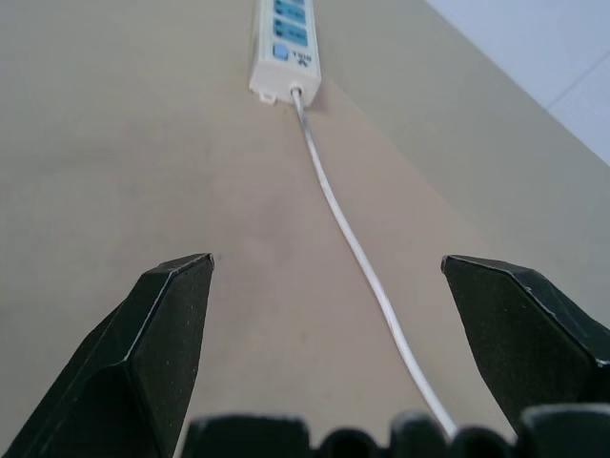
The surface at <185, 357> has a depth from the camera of 0.081 meters.
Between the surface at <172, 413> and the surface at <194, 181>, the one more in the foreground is the surface at <172, 413>.
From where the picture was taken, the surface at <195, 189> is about 0.264 meters away.
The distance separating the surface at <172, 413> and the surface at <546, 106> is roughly 0.743 meters.
